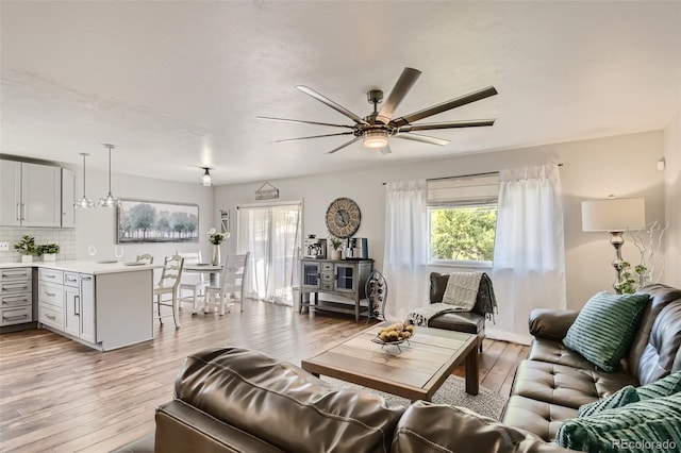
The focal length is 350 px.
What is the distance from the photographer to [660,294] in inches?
86.6

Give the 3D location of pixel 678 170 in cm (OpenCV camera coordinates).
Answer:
(299, -49, 311)

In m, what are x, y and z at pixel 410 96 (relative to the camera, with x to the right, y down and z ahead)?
(0.54, -1.01, 2.72)

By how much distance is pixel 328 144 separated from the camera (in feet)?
13.6

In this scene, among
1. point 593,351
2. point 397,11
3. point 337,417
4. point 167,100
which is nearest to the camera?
point 337,417

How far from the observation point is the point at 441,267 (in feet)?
16.0

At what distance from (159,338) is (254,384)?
4115 mm

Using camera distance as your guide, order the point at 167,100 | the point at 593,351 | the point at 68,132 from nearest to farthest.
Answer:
the point at 593,351, the point at 167,100, the point at 68,132

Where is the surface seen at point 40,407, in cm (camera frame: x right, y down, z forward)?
(-219, 133, 257)

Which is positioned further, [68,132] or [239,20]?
[68,132]

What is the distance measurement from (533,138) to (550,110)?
0.98m

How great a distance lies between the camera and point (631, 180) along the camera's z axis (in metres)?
3.72

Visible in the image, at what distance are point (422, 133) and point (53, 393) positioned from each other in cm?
398

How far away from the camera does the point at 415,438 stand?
24.5 inches

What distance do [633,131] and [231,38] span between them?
13.2ft

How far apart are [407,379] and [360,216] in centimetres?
377

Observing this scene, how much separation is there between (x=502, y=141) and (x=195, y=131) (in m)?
3.41

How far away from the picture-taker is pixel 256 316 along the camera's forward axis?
5520 millimetres

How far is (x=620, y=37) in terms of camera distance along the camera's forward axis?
6.36ft

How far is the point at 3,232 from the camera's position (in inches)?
196

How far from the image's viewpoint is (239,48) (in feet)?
6.61

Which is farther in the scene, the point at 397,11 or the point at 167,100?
the point at 167,100

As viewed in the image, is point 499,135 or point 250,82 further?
point 499,135
